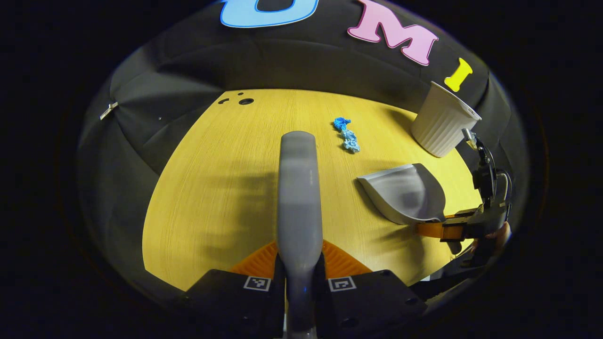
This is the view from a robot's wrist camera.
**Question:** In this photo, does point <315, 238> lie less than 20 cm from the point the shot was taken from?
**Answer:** Yep

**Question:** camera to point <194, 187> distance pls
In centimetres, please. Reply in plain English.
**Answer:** Point <194, 187> appears at a camera distance of 23.7 cm.

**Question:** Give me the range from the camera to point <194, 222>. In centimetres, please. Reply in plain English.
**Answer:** Point <194, 222> sits 19.5 cm from the camera.

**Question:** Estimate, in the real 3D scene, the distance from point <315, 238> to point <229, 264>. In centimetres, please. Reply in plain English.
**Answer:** The real-world distance between point <315, 238> and point <229, 264> is approximately 16.4 cm.

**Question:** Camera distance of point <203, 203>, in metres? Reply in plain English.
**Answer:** The distance from the camera to point <203, 203> is 0.220 m.

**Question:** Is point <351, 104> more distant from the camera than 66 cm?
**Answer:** Nope

